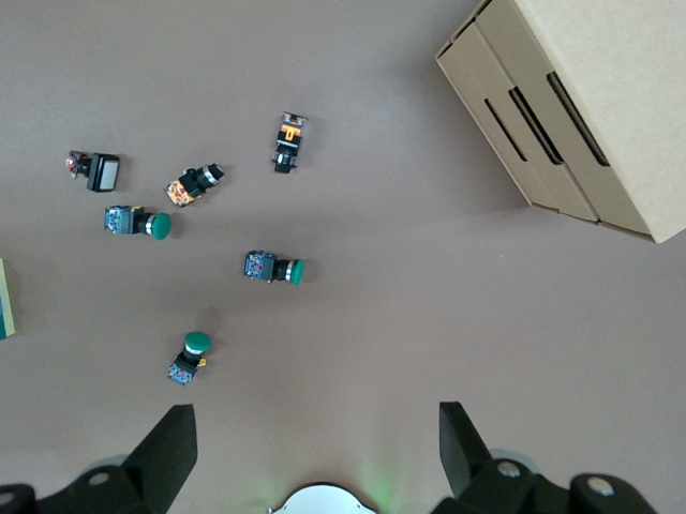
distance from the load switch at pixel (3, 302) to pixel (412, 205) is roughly 61.2 cm
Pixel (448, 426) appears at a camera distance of 13.4 cm.
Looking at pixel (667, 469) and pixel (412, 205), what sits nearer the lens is pixel (412, 205).
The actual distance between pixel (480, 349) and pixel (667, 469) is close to 39.7 cm.
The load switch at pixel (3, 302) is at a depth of 60.4 cm.
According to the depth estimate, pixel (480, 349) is 63.9 cm from the camera.
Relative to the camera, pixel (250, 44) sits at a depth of 53.2 cm.
